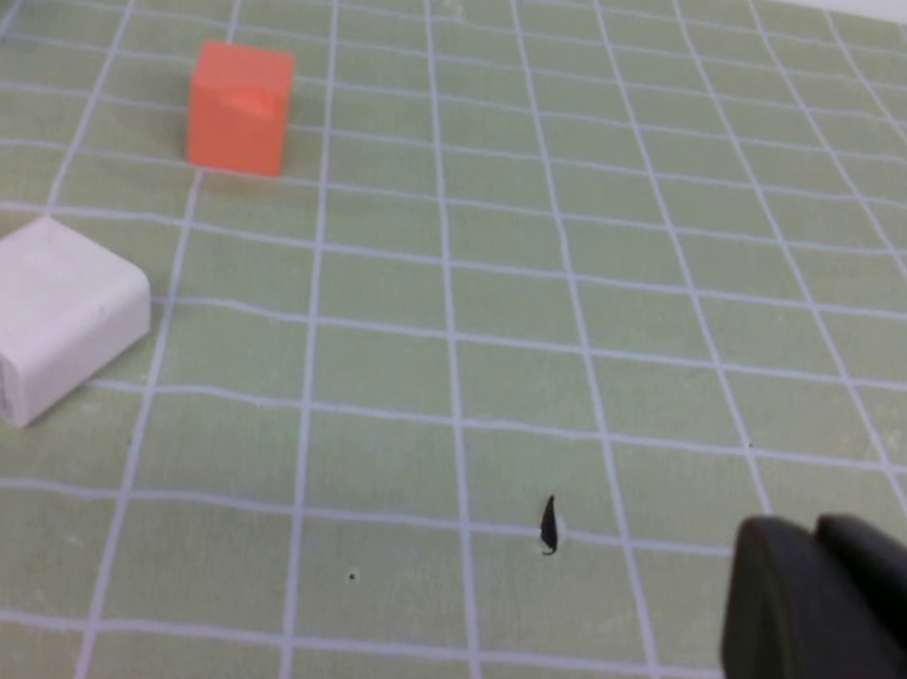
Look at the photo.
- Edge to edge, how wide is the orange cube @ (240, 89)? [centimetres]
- I'd estimate 3.7 cm.
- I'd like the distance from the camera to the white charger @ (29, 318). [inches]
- Around 11.6 in.
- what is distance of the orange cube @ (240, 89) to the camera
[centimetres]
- The camera is 39.4 cm from the orange cube @ (240, 89).
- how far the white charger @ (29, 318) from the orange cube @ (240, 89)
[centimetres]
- Roughly 14.0 cm in a straight line.
